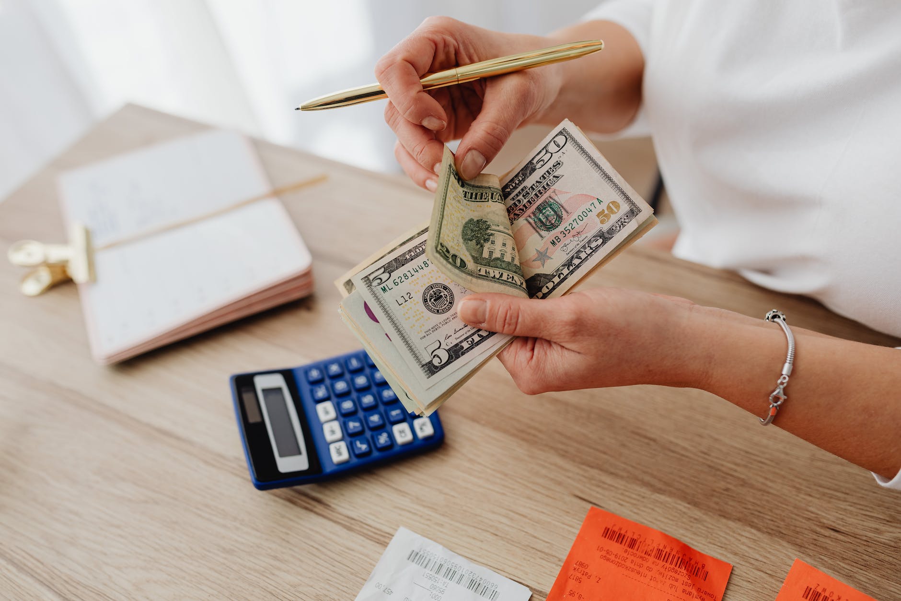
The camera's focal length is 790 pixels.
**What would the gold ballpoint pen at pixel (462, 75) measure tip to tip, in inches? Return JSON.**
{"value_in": 6.0}

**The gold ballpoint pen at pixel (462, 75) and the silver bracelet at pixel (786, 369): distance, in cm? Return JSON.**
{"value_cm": 20.1}

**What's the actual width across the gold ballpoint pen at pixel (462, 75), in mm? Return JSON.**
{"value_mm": 7}

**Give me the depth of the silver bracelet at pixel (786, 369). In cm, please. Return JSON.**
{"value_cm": 34.6}

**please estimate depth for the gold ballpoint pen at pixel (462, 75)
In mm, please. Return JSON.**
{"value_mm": 382}

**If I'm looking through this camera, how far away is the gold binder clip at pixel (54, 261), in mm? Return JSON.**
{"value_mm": 455}

